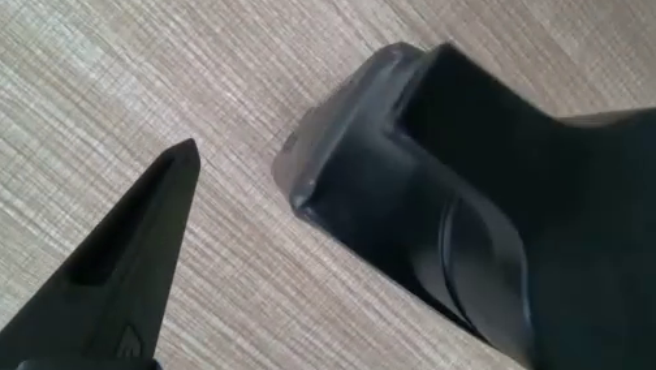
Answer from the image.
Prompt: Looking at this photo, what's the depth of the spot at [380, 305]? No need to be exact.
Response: I'd estimate 20 centimeters.

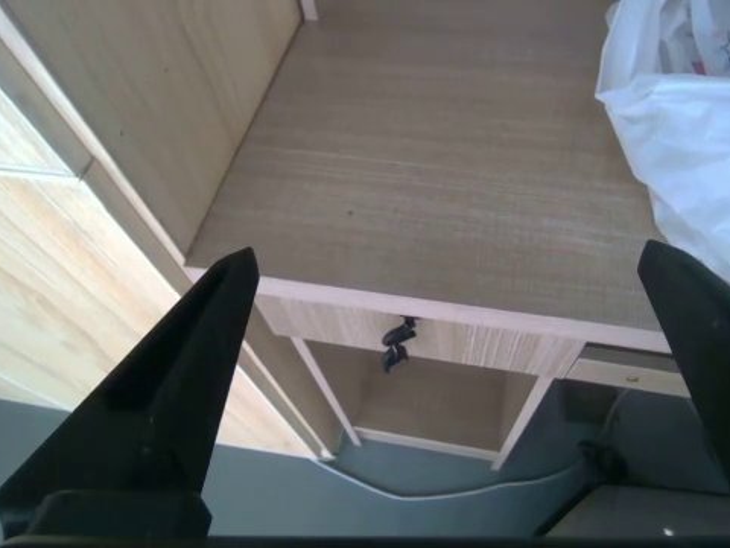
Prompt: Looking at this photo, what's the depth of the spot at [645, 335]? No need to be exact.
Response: I'd estimate 31 centimeters.

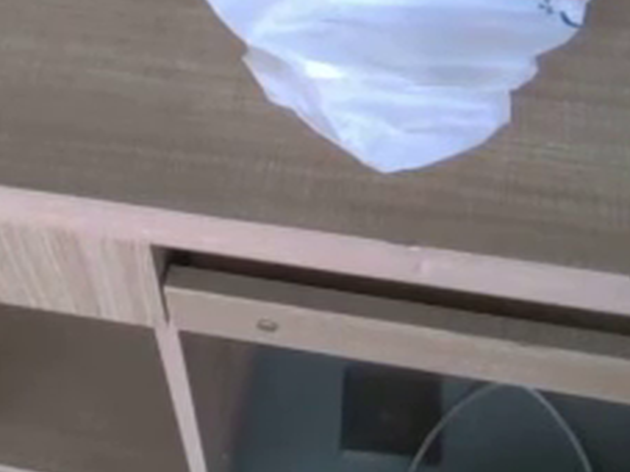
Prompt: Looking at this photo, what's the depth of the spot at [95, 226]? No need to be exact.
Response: I'd estimate 37 centimeters.

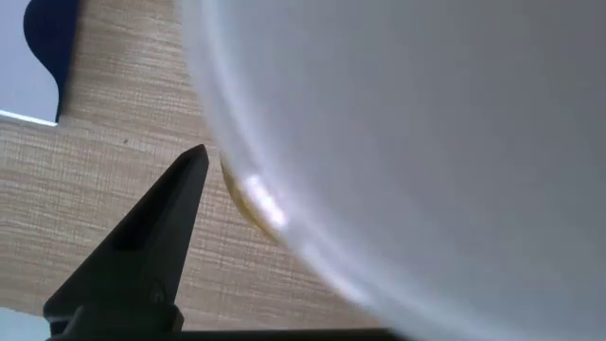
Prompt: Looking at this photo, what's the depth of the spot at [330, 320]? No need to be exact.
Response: I'd estimate 20 centimeters.

